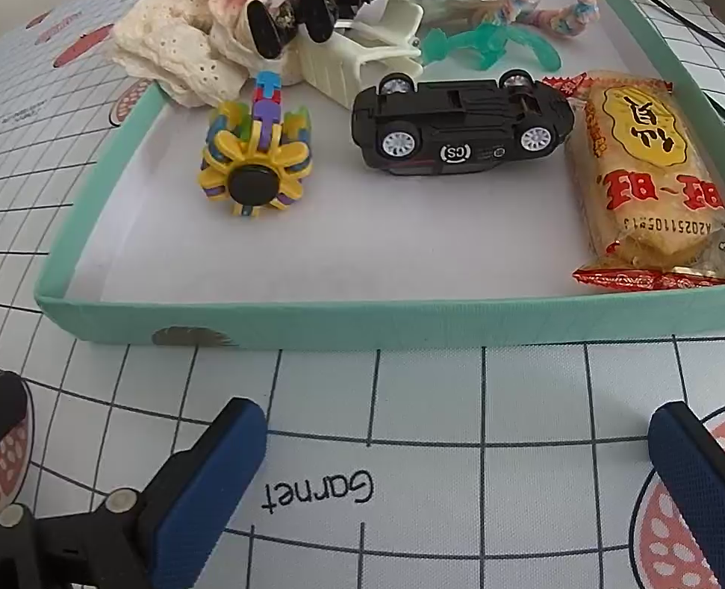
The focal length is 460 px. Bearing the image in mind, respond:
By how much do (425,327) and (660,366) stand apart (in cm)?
7.0

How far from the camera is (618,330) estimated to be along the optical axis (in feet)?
0.358

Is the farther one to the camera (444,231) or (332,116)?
(332,116)

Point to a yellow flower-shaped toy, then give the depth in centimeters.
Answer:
(254, 161), 13.8 centimeters

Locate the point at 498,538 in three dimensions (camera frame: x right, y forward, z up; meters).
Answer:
(0.030, 0.097, -0.060)

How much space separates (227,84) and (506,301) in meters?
0.163

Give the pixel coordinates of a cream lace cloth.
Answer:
[175, 42]

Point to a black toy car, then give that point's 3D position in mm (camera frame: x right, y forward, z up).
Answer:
(461,128), at (30, 136, 52)

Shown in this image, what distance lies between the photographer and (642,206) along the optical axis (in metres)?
0.108

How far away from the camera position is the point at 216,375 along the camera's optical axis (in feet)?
0.440

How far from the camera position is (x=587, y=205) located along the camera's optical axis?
0.433ft

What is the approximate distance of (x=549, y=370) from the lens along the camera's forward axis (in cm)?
11.7

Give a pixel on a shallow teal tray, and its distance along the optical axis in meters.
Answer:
(414, 322), 0.112 meters

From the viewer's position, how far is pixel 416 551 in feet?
0.326

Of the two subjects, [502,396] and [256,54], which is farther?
[256,54]

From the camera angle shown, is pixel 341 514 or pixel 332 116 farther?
pixel 332 116

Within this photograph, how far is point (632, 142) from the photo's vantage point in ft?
0.391

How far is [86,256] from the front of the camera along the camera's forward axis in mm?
149

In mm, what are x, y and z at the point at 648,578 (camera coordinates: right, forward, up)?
(66, 82, -73)

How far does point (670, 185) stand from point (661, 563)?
0.107 metres

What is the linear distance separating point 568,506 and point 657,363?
50mm

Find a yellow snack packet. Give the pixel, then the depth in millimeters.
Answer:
(657, 173), 112 millimeters
